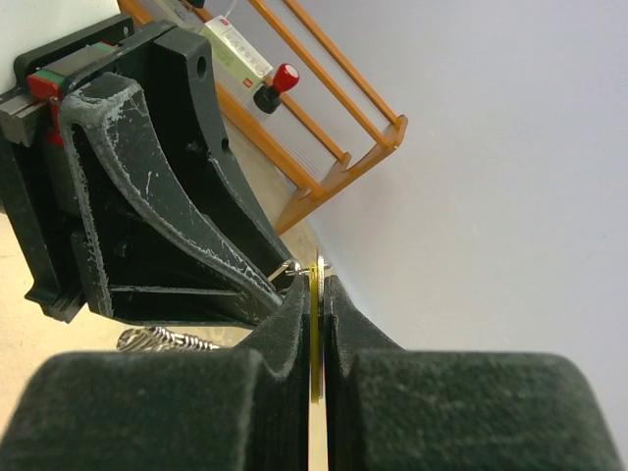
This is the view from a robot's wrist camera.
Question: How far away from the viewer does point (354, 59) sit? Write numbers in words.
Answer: Seven hundred fifteen millimetres

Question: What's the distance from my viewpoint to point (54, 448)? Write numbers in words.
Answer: Twenty-nine millimetres

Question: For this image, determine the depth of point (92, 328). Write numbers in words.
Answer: Four hundred fifty-four millimetres

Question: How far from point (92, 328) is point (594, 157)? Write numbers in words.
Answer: Seven hundred two millimetres

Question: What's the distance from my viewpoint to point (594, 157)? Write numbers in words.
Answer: Five hundred forty-one millimetres

